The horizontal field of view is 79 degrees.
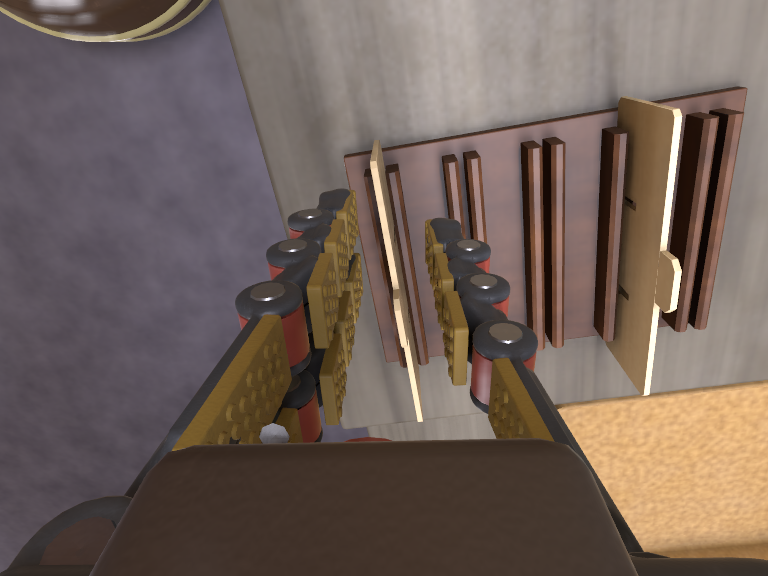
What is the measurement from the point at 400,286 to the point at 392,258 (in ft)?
0.081

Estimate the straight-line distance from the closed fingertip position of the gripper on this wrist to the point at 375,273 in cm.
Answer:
11.7

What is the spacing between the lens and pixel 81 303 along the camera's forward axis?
1.215 metres

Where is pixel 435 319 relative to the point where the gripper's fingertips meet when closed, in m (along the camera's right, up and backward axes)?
(0.030, -0.029, -0.132)

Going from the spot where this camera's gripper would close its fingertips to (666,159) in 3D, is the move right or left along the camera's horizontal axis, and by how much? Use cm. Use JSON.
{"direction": "right", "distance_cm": 11.8}

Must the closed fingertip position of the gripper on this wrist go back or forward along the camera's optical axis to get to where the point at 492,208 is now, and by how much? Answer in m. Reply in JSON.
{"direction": "forward", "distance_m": 0.097}

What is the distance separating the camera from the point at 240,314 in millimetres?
101

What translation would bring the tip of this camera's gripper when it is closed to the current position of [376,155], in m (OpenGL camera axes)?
(-0.006, 0.051, -0.043)

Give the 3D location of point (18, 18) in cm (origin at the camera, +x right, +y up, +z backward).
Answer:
(-63.0, 46.5, -80.5)

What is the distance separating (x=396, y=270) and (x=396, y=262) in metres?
0.010

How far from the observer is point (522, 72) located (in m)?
0.239

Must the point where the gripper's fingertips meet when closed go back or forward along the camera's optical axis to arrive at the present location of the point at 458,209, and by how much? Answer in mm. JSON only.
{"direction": "forward", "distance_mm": 78}

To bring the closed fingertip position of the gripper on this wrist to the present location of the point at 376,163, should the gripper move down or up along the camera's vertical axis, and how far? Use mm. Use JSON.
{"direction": "up", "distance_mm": 45}

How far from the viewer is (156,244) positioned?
1.133 meters

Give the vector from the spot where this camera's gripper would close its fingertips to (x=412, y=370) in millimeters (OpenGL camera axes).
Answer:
(12, -54, -84)

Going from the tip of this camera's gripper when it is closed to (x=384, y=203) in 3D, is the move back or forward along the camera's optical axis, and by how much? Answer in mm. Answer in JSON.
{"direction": "forward", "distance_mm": 44}

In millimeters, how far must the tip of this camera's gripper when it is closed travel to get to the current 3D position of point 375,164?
56

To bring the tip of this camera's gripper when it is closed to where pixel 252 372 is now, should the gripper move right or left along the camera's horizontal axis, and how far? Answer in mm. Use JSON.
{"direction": "left", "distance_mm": 27}

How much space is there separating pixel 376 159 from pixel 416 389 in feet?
0.415

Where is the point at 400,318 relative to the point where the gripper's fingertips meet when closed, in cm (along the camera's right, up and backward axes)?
(0.5, -2.3, -5.2)
